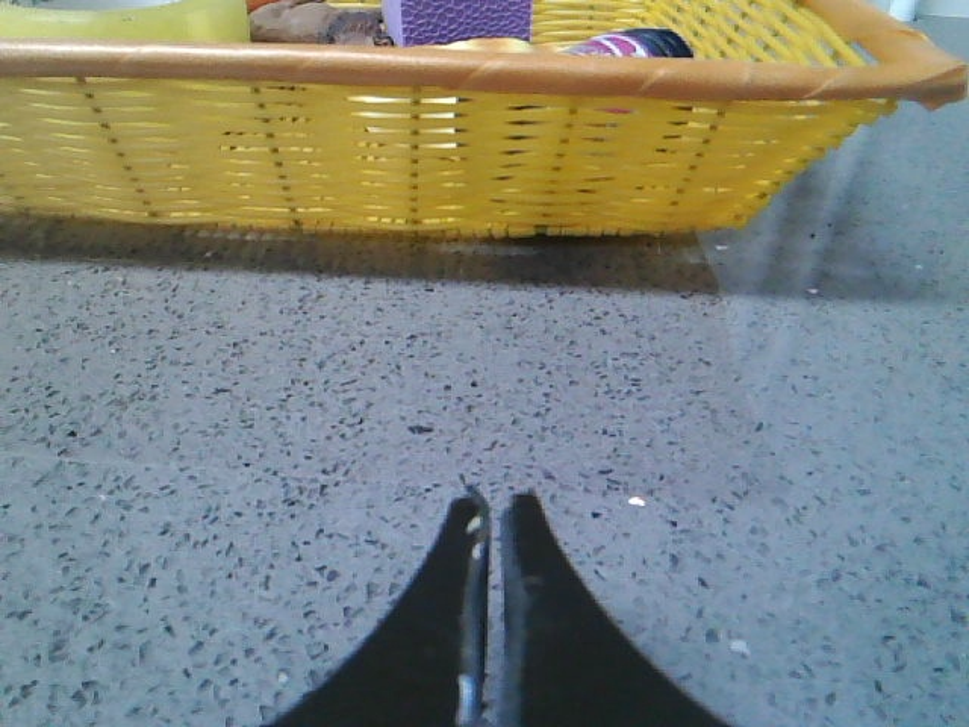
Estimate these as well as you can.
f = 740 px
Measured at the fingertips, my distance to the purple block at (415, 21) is 10.7 inches.
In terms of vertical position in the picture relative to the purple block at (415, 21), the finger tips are further down.
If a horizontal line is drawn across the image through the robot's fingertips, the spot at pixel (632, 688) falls below it.
